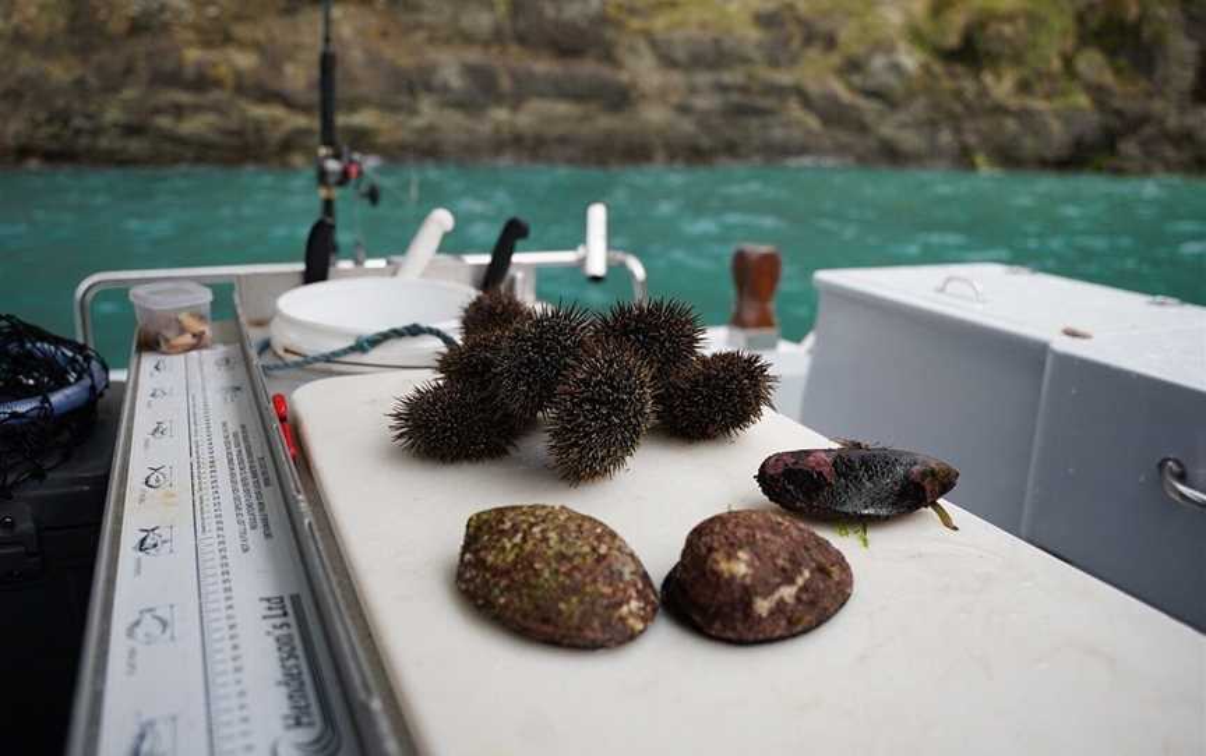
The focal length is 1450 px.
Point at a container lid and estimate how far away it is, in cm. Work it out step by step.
Pixel: (170, 295)
Opposite edges: (130, 296), (212, 295)
Span in the image = √((212 - 130)² + (296 - 295)²) = 82 px
Physical span ≈ 10.9 cm
Distance = focal length × physical span / span in the image = 1450 × 10.9 / 82 = 192.7 cm
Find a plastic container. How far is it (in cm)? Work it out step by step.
Pixel: (172, 315)
Opposite edges: (130, 300), (210, 328)
Span in the image = √((210 - 130)² + (328 - 300)²) = 85 px
Physical span ≈ 10.9 cm
Distance = focal length × physical span / span in the image = 1450 × 10.9 / 85 = 185.9 cm
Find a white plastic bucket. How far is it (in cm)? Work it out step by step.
Pixel: (366, 317)
Opposite edges: (271, 327), (476, 295)
Span in the image = √((476 - 271)² + (327 - 295)²) = 207 px
Physical span ≈ 28.3 cm
Distance = focal length × physical span / span in the image = 1450 × 28.3 / 207 = 198.2 cm
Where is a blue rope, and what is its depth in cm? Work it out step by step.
Pixel: (365, 346)
Opposite edges: (264, 368), (447, 334)
Span in the image = √((447 - 264)² + (368 - 334)²) = 186 px
Physical span ≈ 23.5 cm
Distance = focal length × physical span / span in the image = 1450 × 23.5 / 186 = 183.2 cm
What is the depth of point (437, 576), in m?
1.308
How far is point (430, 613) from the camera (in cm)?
125.9
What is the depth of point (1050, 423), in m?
2.049
